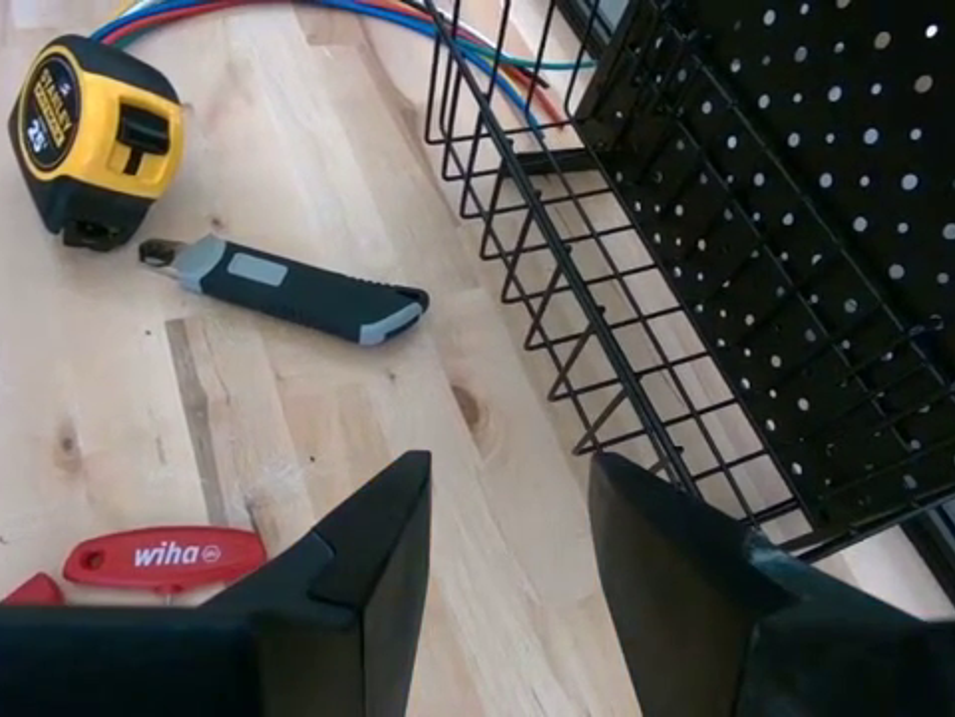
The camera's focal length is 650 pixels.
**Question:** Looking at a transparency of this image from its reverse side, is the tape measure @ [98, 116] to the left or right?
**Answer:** right

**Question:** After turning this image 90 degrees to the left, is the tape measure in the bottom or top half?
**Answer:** bottom

